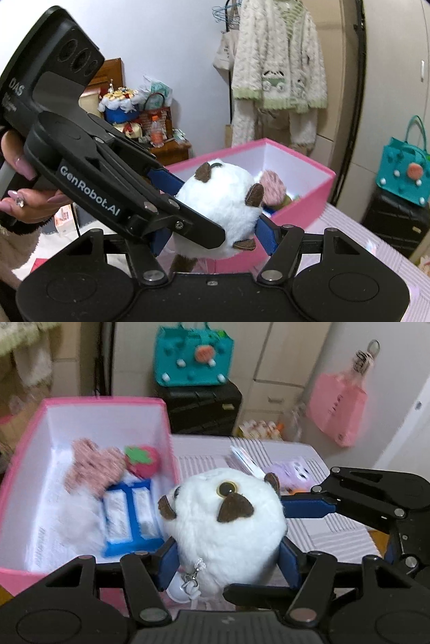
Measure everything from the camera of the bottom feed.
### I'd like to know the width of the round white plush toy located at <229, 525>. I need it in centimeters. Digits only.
6.6

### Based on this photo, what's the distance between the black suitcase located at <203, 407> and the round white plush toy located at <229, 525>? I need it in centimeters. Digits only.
93.1

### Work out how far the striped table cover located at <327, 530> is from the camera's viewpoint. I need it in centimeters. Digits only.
43.4

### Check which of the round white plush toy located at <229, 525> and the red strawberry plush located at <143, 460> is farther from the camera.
red strawberry plush

